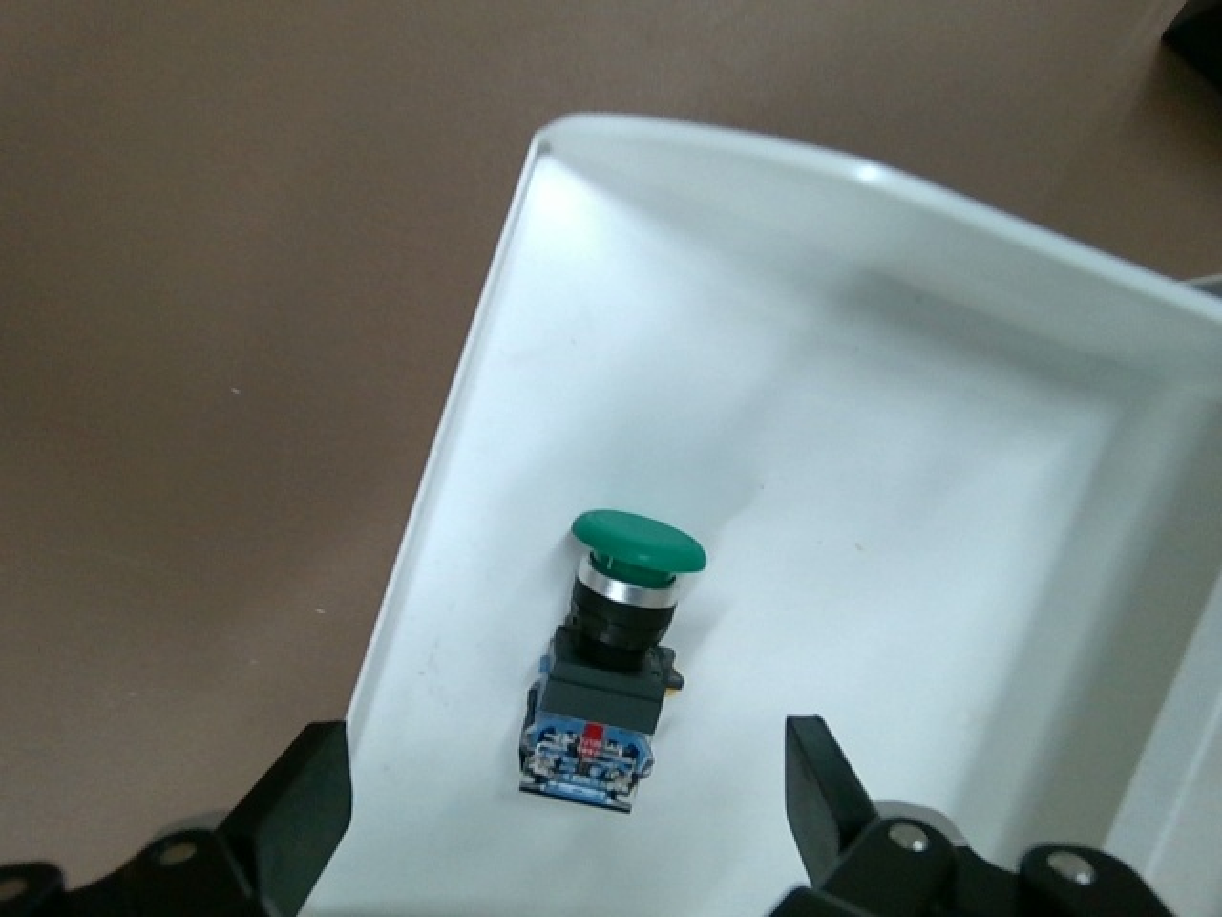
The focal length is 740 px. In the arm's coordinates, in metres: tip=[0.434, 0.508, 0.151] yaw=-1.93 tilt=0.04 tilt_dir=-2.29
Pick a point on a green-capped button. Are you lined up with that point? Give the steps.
Green-capped button: at (615, 648)
Spot straight below the gripper: (569, 661)
Error right in the image ≈ 0.013 m
Error up in the image ≈ 0.003 m
Image right, in the arm's axes = (cos(yaw), sin(yaw)) = (cos(-1.93), sin(-1.93)) = (-0.352, -0.936)
Image up, in the arm's axes = (-sin(yaw), cos(yaw)) = (0.936, -0.352)
Move = error right * image right + error up * image up = 0.013 * (-0.352, -0.936) + 0.003 * (0.936, -0.352) = (-0.002, -0.013) m
Target = tip + move = (0.434, 0.508) + (-0.002, -0.013) = (0.432, 0.495) m
Length of the move = sqrt((-0.002)^2 + (-0.013)^2) = 0.013 m
Lined up (within 0.02 m)? 0.013 < 0.02, so yes
